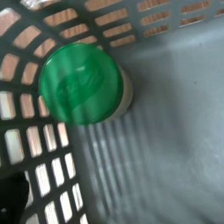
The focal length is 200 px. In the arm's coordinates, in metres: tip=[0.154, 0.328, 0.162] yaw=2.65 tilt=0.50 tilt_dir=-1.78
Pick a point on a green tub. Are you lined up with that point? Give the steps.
Green tub: at (79, 84)
Spot straight below the gripper: (146, 144)
Gap right in the picture ≈ -0.046 m
Gap up in the picture ≈ 0.057 m
Picture right, in the arm's axes = (cos(yaw), sin(yaw)) = (cos(2.65), sin(2.65)) = (-0.882, 0.472)
Picture up, in the arm's axes = (-sin(yaw), cos(yaw)) = (-0.472, -0.882)
Move = gap right · picture right + gap up · picture up = -0.046 · (-0.882, 0.472) + 0.057 · (-0.472, -0.882) = (0.014, -0.072) m
Goal = tip + move = (0.154, 0.328) + (0.014, -0.072) = (0.168, 0.256) m
Distance to move = √(0.014² + (-0.072)²) = 0.073 m
Lined up (within 0.02 m)? 0.073 ≥ 0.02, so no
